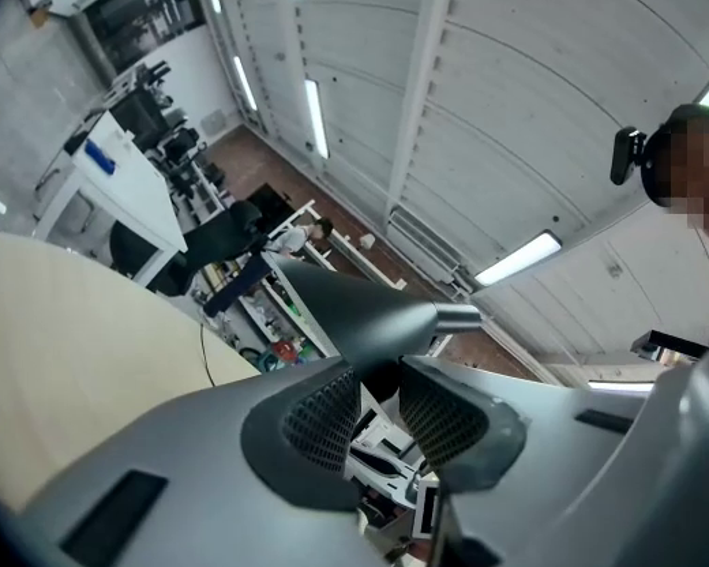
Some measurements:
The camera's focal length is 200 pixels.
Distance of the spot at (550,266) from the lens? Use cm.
From where the picture was taken, the spot at (550,266) is about 147.3 centimetres away.
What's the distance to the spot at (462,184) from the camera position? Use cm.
Measured from the camera, the spot at (462,184) is 180.6 centimetres away.
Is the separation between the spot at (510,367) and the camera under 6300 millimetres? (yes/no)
yes
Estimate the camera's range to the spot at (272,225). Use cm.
From the lens, the spot at (272,225) is about 329.2 centimetres away.
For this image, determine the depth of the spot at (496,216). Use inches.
In this image, the depth of the spot at (496,216) is roughly 69.0 inches.
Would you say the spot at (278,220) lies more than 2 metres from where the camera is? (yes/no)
yes
